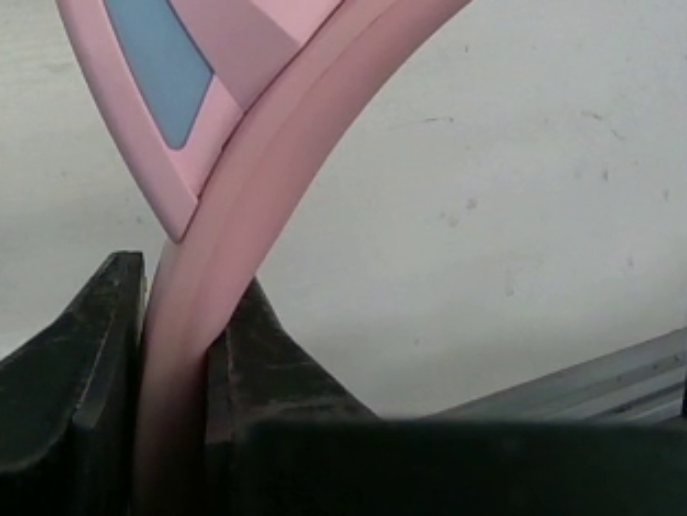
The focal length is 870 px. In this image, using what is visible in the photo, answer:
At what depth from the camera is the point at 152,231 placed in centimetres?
39.7

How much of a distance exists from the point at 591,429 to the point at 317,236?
40.5 cm

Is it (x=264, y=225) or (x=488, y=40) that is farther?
(x=488, y=40)

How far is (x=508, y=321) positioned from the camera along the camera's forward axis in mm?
508

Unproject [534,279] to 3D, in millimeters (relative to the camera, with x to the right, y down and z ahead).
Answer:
(107, 11, 516)

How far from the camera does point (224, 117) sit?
0.322ft

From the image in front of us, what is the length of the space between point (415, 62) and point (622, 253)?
0.183m

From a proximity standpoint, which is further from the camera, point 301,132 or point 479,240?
point 479,240

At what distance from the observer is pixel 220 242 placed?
10.0 centimetres

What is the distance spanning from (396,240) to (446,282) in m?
0.040

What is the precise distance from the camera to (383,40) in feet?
0.315

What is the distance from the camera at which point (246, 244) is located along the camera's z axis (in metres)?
0.102

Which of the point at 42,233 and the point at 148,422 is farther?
the point at 42,233

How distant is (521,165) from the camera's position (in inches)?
19.93

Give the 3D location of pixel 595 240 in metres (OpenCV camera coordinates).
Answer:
(0.147, -0.012, 0.538)

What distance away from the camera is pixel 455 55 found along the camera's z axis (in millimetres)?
479

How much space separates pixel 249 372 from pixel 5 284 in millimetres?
303

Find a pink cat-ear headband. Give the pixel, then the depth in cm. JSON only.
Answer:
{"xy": [275, 130], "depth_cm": 9.7}
